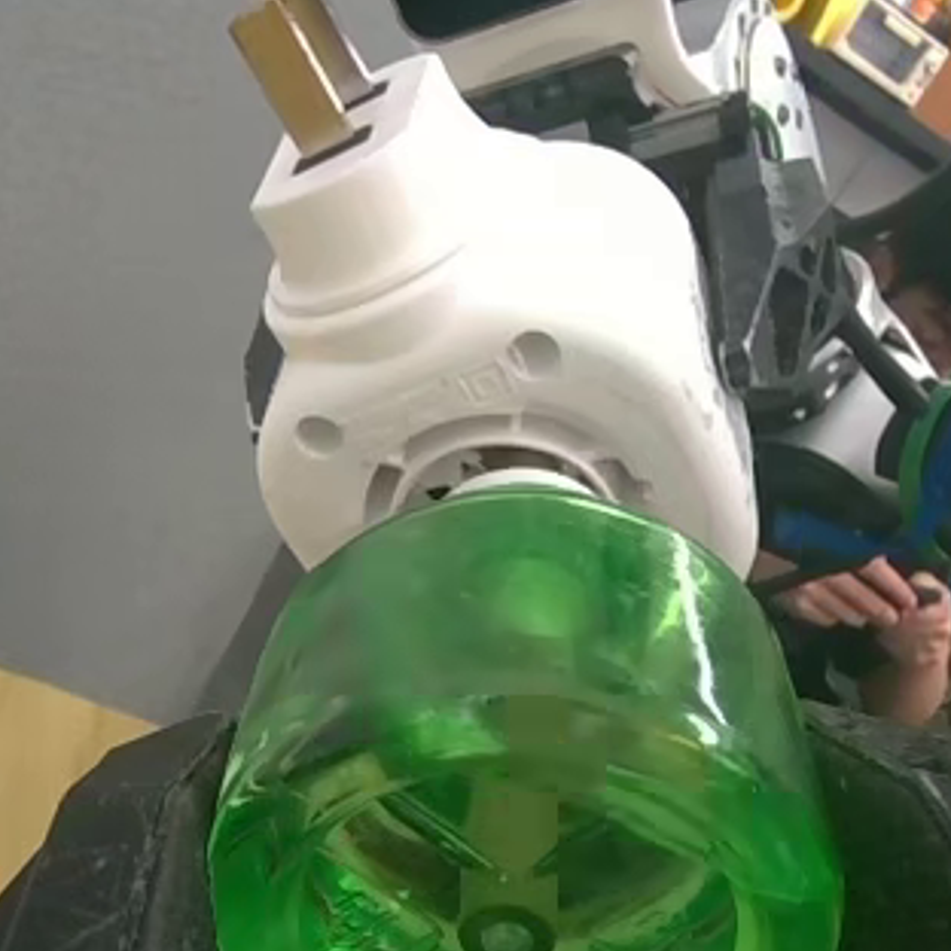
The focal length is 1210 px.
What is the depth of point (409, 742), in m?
0.077
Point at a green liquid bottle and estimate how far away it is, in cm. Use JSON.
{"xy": [522, 867], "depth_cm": 8.7}
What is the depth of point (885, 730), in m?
0.084
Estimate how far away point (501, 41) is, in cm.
19.1
